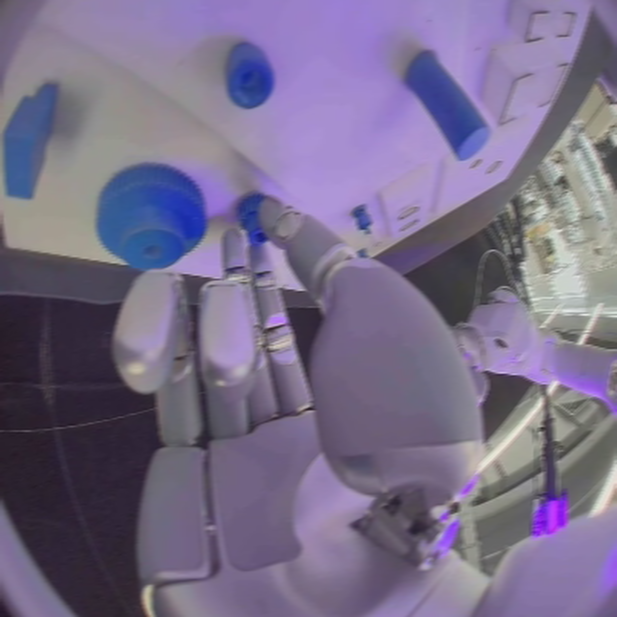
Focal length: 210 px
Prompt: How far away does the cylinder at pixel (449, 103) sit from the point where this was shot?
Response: 0.049 m

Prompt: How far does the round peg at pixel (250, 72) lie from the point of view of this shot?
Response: 0.037 m

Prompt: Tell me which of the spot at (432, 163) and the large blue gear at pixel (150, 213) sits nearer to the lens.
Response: The large blue gear at pixel (150, 213)

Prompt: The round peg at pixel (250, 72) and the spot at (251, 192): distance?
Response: 0.080 m

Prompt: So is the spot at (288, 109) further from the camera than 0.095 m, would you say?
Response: No

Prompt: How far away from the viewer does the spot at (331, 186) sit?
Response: 0.130 m

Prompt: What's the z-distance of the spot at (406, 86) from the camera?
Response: 0.064 m

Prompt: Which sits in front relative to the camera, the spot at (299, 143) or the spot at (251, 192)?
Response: The spot at (299, 143)

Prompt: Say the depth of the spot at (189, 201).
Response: 0.087 m

